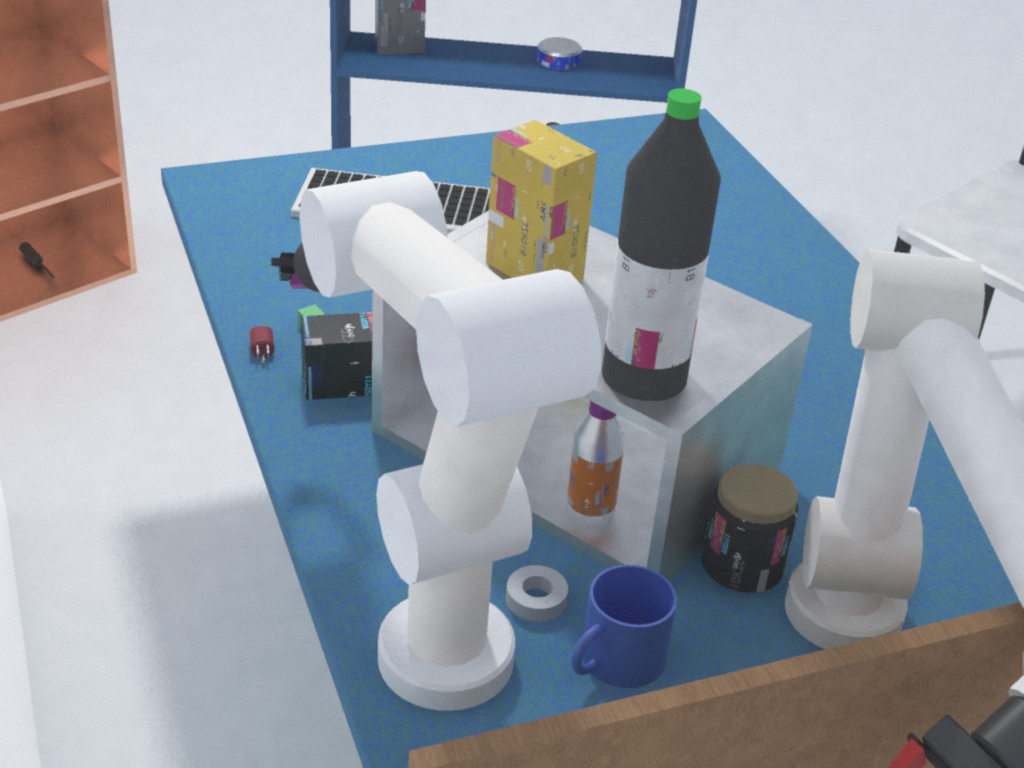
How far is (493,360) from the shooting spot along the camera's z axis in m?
1.081

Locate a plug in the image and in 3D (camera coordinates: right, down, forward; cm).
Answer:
[261, 342], at (-31.3, -5.2, 183.1)

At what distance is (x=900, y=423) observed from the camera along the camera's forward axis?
1.382 metres

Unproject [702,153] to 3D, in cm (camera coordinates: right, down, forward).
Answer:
(17.3, -20.9, 132.8)

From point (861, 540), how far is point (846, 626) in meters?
0.100

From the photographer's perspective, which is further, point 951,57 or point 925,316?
point 951,57

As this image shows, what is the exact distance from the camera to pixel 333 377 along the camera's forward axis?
1769mm

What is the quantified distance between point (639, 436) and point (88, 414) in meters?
1.375

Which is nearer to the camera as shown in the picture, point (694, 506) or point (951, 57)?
point (694, 506)

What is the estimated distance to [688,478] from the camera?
4.876 feet

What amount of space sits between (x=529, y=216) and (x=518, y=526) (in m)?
0.397

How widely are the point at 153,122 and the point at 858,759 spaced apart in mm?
2847

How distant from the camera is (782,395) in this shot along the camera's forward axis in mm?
1612

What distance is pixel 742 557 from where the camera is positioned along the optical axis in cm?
152.6

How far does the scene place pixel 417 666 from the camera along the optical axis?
4.603ft

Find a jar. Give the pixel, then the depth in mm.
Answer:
(750, 528), 1502 mm

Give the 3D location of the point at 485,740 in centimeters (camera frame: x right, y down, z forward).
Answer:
(-2.1, 27.6, 113.4)

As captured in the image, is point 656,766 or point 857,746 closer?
point 656,766

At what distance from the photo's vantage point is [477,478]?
1.221m
